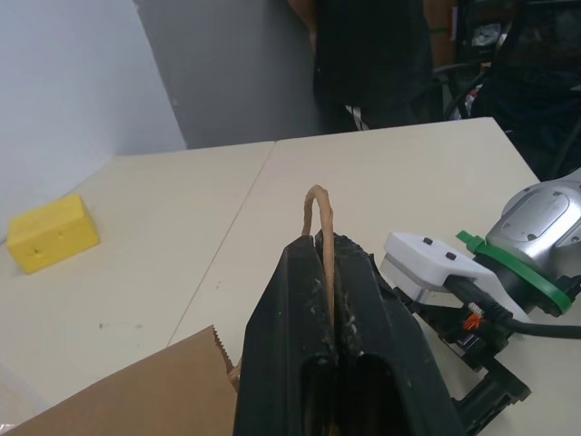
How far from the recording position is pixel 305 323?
0.06 metres

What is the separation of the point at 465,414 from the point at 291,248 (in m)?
0.18

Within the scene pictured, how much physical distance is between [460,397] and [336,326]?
0.22m

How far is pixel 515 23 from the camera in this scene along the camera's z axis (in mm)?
986

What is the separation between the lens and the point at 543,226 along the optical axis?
213mm

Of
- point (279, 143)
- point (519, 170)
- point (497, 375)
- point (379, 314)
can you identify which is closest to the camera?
point (379, 314)

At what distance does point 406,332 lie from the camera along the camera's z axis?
2.42 inches

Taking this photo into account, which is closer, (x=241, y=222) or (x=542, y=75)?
(x=241, y=222)

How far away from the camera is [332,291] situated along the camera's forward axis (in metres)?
0.07

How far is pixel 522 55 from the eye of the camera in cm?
99.7

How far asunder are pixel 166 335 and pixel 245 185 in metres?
0.29

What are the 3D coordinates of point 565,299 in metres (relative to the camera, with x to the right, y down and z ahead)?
(0.152, 0.048, 0.199)

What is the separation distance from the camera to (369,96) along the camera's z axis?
0.91 meters

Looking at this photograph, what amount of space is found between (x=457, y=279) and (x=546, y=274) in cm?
6.6

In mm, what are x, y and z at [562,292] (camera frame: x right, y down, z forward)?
(152, 44, 200)

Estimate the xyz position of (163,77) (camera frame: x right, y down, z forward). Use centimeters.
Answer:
(-35.8, -37.8, 98.6)

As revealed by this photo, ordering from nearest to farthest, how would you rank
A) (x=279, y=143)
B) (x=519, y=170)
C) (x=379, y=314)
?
(x=379, y=314) < (x=519, y=170) < (x=279, y=143)

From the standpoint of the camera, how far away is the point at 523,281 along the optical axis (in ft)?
0.67

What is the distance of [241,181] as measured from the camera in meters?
0.59

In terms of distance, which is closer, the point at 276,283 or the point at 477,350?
the point at 276,283

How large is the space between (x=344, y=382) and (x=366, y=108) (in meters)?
0.93

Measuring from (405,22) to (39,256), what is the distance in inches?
34.56

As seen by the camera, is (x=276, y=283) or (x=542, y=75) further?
(x=542, y=75)
